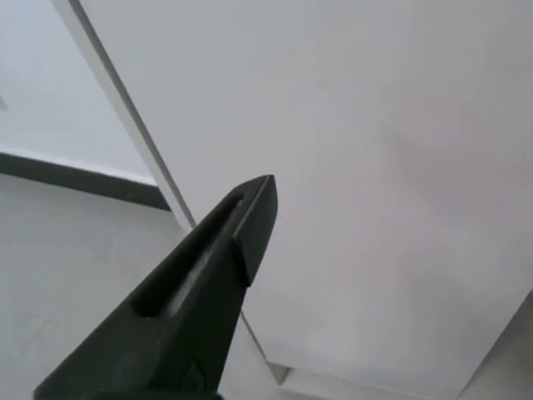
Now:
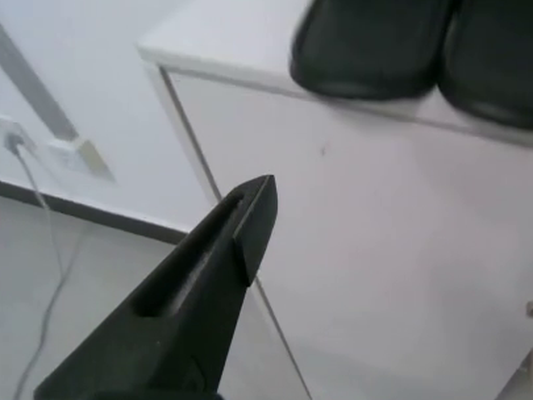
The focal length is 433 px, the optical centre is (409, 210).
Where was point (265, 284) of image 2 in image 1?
[164, 151]
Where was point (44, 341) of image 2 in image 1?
out of view
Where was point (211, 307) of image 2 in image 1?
on the gripper
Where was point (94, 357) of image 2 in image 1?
on the gripper
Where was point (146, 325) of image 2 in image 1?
on the gripper
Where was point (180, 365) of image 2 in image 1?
on the gripper
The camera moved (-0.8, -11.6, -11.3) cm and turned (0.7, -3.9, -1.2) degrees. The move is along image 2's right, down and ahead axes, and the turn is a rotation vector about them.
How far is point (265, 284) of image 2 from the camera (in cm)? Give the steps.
In image 1: (164, 151)
Lens distortion: small
With the camera's turn undone = (164, 151) rotated by (-0.7, 3.9, 1.2) degrees = (203, 154)
Disparity in y = 154 - 284 = -130 px
Pixels from centre = 154 - 210 = -56 px
Depth = (focal length × move down - pixels from centre × move ahead) / disparity = (433 × (-11.6) - (-56) × (-11.3)) / (-130) = (-5022.8 - 632.8) / (-130) = -5655.6 / (-130) = 43.5 cm
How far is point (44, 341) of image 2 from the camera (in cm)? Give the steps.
In image 1: out of view, so can't triangulate
Estimated depth ≈ 85.5 cm
